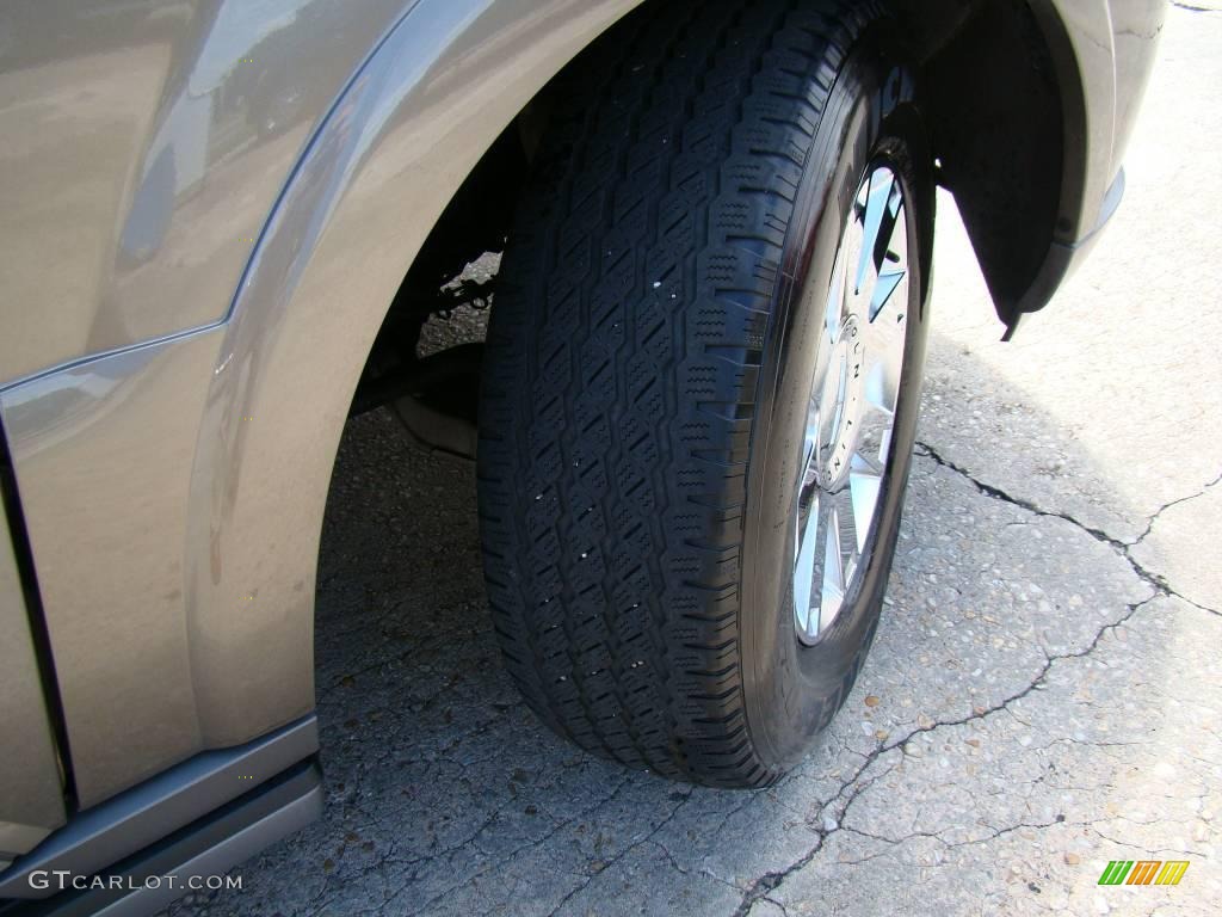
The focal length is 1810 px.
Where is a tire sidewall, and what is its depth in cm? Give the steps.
Location: (782, 407)
Edge pixels: (776, 768), (874, 35)
Size in the image = √((874 - 776)² + (768 - 35)²) = 740 px
Physical size ≈ 67.6 cm
Distance from the camera = focal length · physical size / size in the image = 1810 · 67.6 / 740 = 165.3 cm
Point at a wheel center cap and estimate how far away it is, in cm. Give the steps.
Location: (841, 406)
Edge pixels: (831, 490), (852, 315)
Size in the image = √((852 - 831)² + (490 - 315)²) = 176 px
Physical size ≈ 18.9 cm
Distance from the camera = focal length · physical size / size in the image = 1810 · 18.9 / 176 = 194.4 cm
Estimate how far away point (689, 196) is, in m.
1.536
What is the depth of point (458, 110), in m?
1.336
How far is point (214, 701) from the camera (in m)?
1.424
